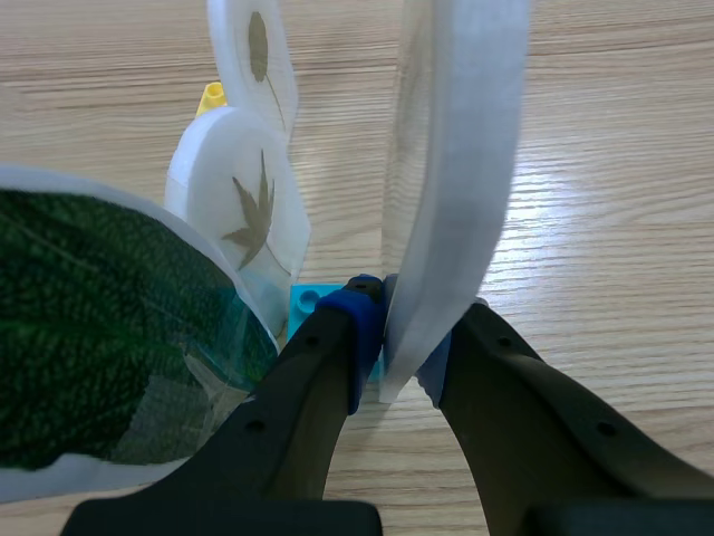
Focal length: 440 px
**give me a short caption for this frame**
Gripper holding a thin white piece

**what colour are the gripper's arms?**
Black

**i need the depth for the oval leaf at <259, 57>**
5.8 in

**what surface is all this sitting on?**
It's on a light wood-grain surface.

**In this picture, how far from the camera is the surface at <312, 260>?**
7.5 in

